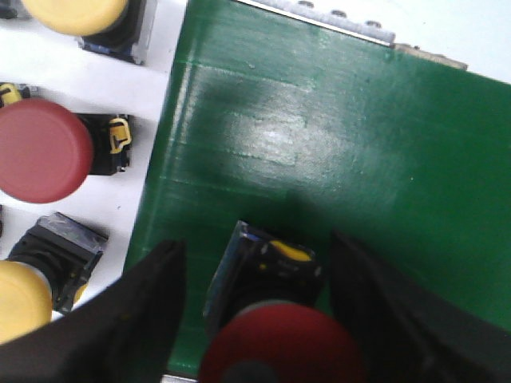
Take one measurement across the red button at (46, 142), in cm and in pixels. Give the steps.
Real size ~ 3.7 cm
Endpoints: (46, 100), (46, 202)
Size in the image = 202 - 100 = 102 px
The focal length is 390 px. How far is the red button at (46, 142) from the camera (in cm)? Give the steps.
Depth = focal length * real size / size in the image = 390 * 3.7 / 102 = 14.1 cm
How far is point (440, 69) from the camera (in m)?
0.153
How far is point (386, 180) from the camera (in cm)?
15.8
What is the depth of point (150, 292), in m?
0.088
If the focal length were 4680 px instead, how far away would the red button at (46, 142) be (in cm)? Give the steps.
Depth = focal length * real size / size in the image = 4680 * 3.7 / 102 = 169.8 cm
